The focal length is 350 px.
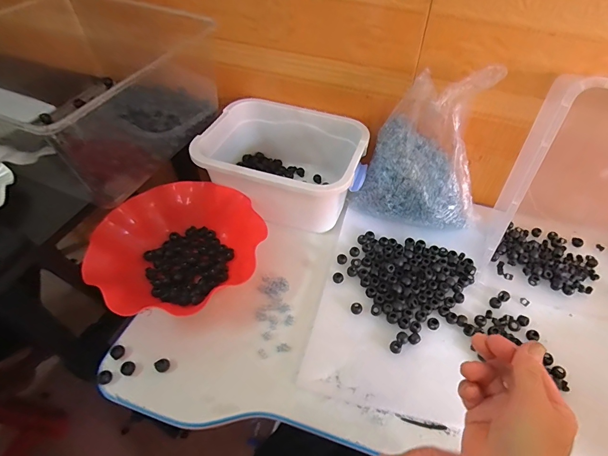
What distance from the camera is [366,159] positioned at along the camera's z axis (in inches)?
22.85

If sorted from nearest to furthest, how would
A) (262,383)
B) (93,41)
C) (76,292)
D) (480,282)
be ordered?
1. (262,383)
2. (480,282)
3. (93,41)
4. (76,292)

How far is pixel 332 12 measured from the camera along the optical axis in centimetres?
50.0

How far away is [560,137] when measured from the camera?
18.99 inches

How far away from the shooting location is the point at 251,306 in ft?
1.654

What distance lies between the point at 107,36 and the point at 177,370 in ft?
2.102

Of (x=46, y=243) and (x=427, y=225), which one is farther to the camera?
(x=427, y=225)

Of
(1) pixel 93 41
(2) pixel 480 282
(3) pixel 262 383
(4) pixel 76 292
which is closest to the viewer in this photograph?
(3) pixel 262 383

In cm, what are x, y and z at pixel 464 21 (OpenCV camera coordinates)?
(20.9, -26.7, 44.3)

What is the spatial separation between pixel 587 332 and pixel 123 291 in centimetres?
62.5

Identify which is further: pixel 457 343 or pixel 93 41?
pixel 93 41

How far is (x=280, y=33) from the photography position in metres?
0.549

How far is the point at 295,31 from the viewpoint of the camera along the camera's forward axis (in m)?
0.544

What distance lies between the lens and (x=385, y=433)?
1.305 ft

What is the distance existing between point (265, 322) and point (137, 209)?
0.284 metres

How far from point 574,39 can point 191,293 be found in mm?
593

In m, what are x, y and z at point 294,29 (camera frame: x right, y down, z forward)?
(-0.013, -0.301, 0.542)

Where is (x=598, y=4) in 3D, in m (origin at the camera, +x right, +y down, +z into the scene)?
(0.338, -0.255, 0.380)

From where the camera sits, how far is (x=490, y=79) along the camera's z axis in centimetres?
44.4

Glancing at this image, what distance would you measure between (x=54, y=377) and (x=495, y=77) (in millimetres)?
1365

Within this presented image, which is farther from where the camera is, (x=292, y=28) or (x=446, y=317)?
(x=292, y=28)

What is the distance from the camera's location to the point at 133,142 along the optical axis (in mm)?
584

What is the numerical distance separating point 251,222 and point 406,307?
0.833ft
